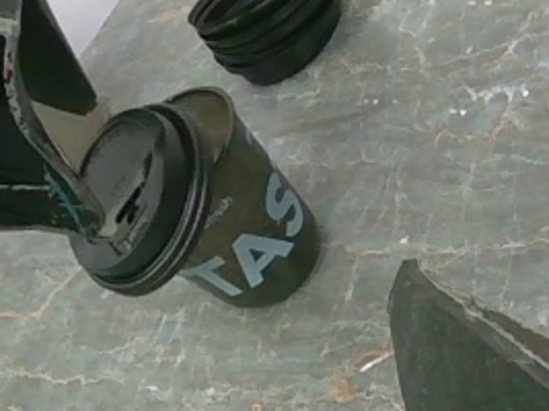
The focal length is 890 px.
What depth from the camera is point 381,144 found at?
47.7cm

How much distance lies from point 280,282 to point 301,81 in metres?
0.166

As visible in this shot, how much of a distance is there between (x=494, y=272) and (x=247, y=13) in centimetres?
22.6

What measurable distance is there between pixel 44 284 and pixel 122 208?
0.816 ft

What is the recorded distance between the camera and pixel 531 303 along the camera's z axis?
36.6 centimetres

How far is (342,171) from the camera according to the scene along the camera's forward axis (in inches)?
19.04

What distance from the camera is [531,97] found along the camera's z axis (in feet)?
1.416

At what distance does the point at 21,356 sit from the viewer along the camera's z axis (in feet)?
1.887

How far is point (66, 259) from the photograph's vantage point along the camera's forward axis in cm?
60.8

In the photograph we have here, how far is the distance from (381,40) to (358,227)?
0.134m

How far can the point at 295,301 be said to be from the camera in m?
0.448

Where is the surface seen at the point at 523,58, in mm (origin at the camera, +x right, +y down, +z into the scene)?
(118, -72, 450)

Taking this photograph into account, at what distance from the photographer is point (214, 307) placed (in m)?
0.481

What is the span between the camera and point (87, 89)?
43.2cm

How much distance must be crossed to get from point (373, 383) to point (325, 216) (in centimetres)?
10.8

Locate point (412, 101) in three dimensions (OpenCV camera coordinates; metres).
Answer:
(0.070, -0.055, 0.482)

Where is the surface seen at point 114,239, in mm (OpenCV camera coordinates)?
(-71, 15, 385)

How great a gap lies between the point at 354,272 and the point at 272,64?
0.571 feet
